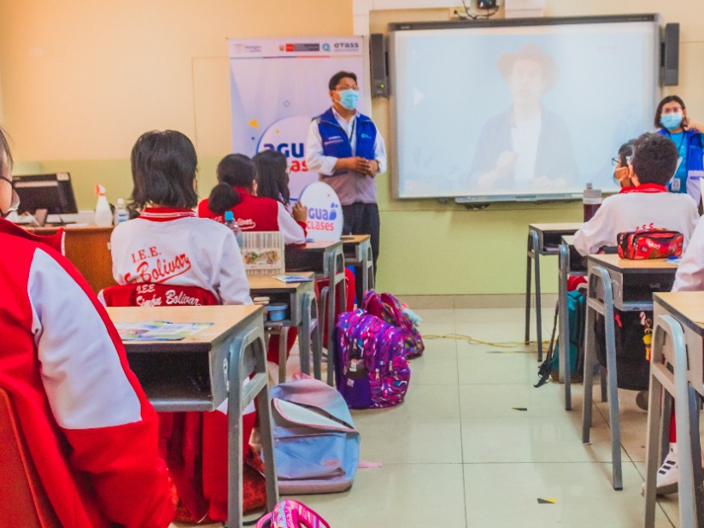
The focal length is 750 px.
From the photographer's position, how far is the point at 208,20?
5759mm

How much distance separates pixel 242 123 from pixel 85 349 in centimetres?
485

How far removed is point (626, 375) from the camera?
8.89ft

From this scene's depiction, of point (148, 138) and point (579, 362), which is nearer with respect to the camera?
point (148, 138)

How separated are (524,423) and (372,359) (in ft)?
2.33

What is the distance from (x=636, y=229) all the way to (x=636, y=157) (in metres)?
0.30

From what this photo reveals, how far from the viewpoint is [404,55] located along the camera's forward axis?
5.54 m

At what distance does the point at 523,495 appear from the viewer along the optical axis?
2.32 m

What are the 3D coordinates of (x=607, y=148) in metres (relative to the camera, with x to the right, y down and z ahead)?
(1.90, -0.86, 5.47)

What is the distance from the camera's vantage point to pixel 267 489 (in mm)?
1945

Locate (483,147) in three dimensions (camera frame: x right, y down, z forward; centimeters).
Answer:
(99, -88, 558)

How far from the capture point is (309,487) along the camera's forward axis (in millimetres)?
2395

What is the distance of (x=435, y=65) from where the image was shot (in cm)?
554

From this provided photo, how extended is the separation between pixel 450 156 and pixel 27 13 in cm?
340

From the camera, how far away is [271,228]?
311cm

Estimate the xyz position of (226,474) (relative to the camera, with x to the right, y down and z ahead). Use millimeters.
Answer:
(-351, 596, 2160)

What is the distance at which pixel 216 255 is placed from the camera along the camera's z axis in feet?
7.21

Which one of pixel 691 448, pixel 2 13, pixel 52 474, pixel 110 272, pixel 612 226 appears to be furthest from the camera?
pixel 2 13

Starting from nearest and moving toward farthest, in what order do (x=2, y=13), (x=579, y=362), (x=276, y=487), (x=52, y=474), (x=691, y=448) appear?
(x=52, y=474) < (x=691, y=448) < (x=276, y=487) < (x=579, y=362) < (x=2, y=13)

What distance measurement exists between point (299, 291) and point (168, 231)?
0.57 m

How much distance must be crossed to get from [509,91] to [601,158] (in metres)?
0.85

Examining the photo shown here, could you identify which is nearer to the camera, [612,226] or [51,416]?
[51,416]

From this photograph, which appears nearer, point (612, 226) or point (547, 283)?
point (612, 226)
